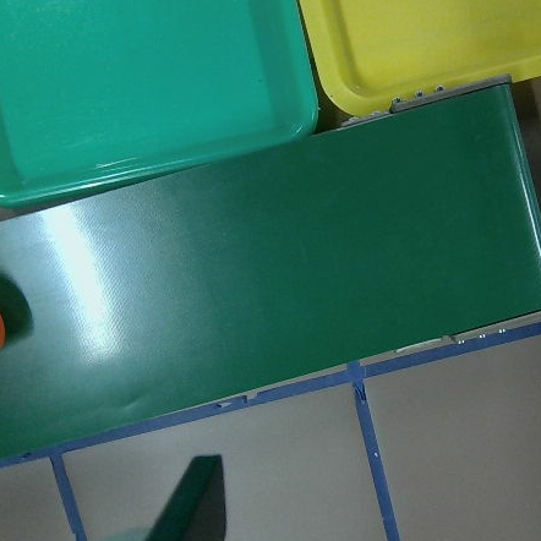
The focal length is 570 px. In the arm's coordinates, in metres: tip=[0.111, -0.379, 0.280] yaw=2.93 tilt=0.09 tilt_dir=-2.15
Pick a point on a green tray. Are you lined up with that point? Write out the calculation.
Green tray: pixel (105, 75)
Where the gripper would land: (360, 338)
Offset right in the picture ≈ -0.181 m
Offset up in the picture ≈ 0.191 m
Picture right, in the arm's axes = (cos(yaw), sin(yaw)) = (cos(2.93), sin(2.93)) = (-0.978, 0.210)
Picture up, in the arm's axes = (-sin(yaw), cos(yaw)) = (-0.210, -0.978)
Move = offset right × picture right + offset up × picture up = -0.181 × (-0.978, 0.210) + 0.191 × (-0.210, -0.978) = (0.137, -0.225) m
New position = tip + move = (0.111, -0.379) + (0.137, -0.225) = (0.248, -0.604) m
Distance to move = √(0.137² + (-0.225)²) = 0.263 m
Lined up (within 0.02 m)? 0.263 ≥ 0.02, so no
